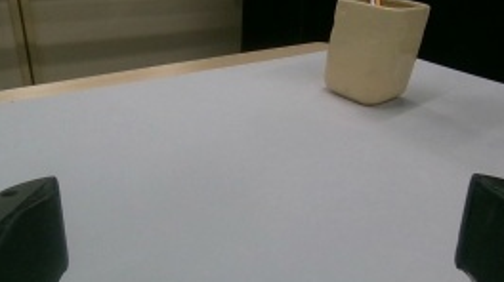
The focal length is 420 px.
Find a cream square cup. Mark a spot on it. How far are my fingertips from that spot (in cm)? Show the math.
Where the fingertips would meet: at (255, 192), depth ≈ 11.4 cm
Cream square cup: at (375, 40), depth ≈ 44.4 cm
Forward = object depth - fingertip depth = 44.4 - 11.4 = 33.0 cm
Right of the fingertips ≈ 15.7 cm
Down from the fingertips ≈ -14.1 cm
Total distance = √(forward² + right² + down²) = √(33.0² + 15.7² + (-14.1)²) = 39.2 cm
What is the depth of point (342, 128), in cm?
42.9
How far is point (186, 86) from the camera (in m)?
0.50
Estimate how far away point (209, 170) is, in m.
0.34
